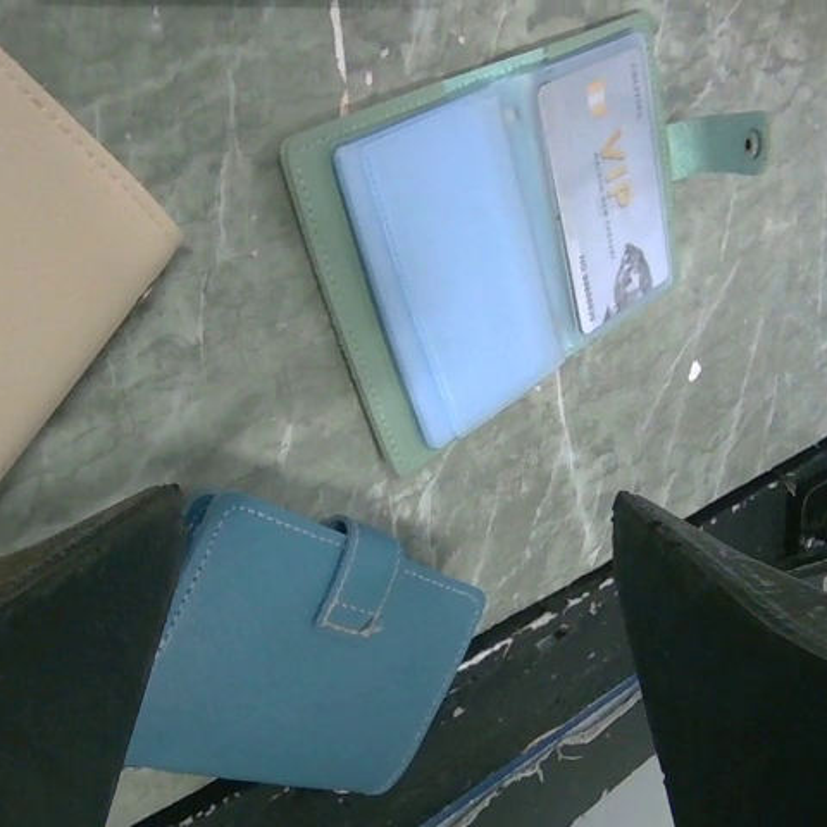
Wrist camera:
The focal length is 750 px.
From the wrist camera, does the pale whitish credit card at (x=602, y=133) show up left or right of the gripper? Right.
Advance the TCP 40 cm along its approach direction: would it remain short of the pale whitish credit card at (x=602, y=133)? Nope.
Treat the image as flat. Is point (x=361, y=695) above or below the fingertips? Below.
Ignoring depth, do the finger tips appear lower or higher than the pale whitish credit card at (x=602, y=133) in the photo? Lower.
